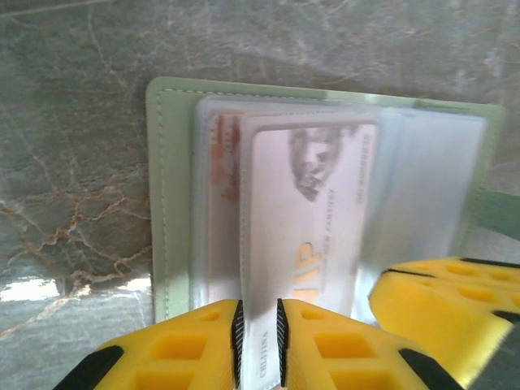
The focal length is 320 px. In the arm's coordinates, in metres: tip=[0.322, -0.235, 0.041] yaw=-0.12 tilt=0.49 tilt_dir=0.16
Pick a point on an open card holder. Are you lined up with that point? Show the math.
Open card holder: at (166, 227)
Going straight down, the gripper lands at: (253, 306)
Error right in the picture ≈ -0.019 m
Error up in the picture ≈ 0.021 m
Picture right, in the arm's axes = (cos(yaw), sin(yaw)) = (cos(-0.12), sin(-0.12)) = (0.993, -0.120)
Picture up, in the arm's axes = (-sin(yaw), cos(yaw)) = (0.120, 0.993)
Move = error right * picture right + error up * picture up = -0.019 * (0.993, -0.120) + 0.021 * (0.120, 0.993) = (-0.016, 0.023) m
Goal = tip + move = (0.322, -0.235) + (-0.016, 0.023) = (0.306, -0.212) m
Distance to move = sqrt((-0.016)^2 + 0.023^2) = 0.028 m
Lined up (within 0.02 m)? 0.028 >= 0.02, so no
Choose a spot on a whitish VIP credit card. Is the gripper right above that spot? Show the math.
Whitish VIP credit card: at (317, 203)
Going straight down, the gripper lands at: (253, 306)
Error right in the picture ≈ 0.025 m
Error up in the picture ≈ 0.028 m
Picture right, in the arm's axes = (cos(yaw), sin(yaw)) = (cos(-0.12), sin(-0.12)) = (0.993, -0.120)
Picture up, in the arm's axes = (-sin(yaw), cos(yaw)) = (0.120, 0.993)
Move = error right * picture right + error up * picture up = 0.025 * (0.993, -0.120) + 0.028 * (0.120, 0.993) = (0.028, 0.025) m
Goal = tip + move = (0.322, -0.235) + (0.028, 0.025) = (0.350, -0.210) m
Distance to move = sqrt(0.028^2 + 0.025^2) = 0.038 m
Lined up (within 0.02 m)? 0.038 >= 0.02, so no
